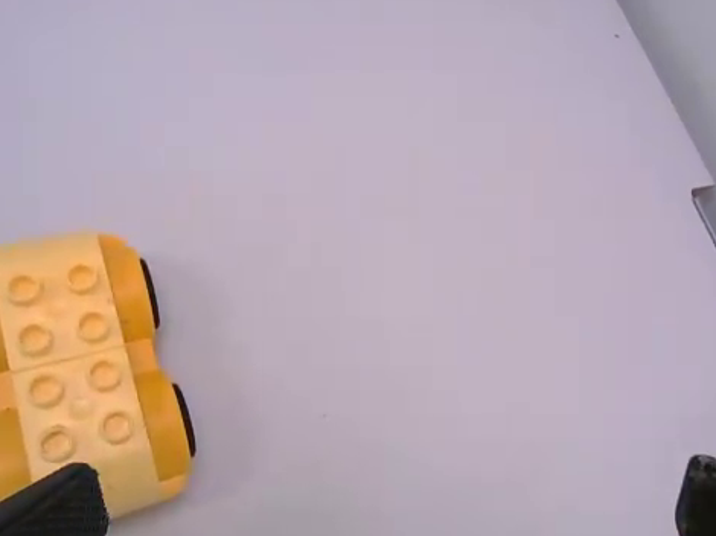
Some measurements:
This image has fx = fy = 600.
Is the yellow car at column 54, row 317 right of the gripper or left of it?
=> For the yellow car at column 54, row 317, it's left.
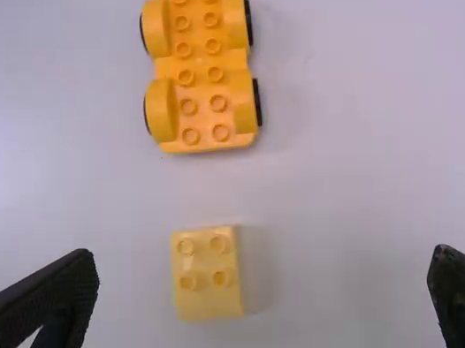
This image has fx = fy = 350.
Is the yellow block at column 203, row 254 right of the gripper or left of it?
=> For the yellow block at column 203, row 254, it's left.
